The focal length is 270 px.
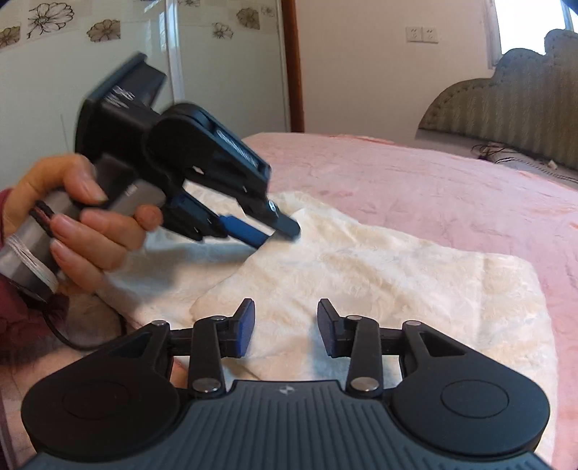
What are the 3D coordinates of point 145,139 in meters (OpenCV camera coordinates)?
(-0.093, -0.067, 0.150)

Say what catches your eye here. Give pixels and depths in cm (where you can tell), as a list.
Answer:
- black cable [79,347]
- pink bedspread [451,195]: 39.0 cm

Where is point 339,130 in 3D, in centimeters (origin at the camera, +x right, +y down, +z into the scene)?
(30.5, -67.8, 153.9)

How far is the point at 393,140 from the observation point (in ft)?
4.490

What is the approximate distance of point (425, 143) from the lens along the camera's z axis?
1258mm

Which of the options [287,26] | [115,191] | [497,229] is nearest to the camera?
[115,191]

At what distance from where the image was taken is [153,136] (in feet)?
0.486

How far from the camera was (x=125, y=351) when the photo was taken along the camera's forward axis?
0.067 m

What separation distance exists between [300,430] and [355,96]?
1636 millimetres

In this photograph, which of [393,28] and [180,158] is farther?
[393,28]

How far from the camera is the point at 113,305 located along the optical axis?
189mm

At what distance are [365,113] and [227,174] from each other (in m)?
1.480

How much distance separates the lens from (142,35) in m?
0.691

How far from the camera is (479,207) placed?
1.147ft

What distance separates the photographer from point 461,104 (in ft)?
3.323

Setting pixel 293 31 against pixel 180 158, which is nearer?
pixel 180 158

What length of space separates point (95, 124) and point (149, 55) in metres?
0.982

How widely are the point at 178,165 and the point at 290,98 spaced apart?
5.340ft
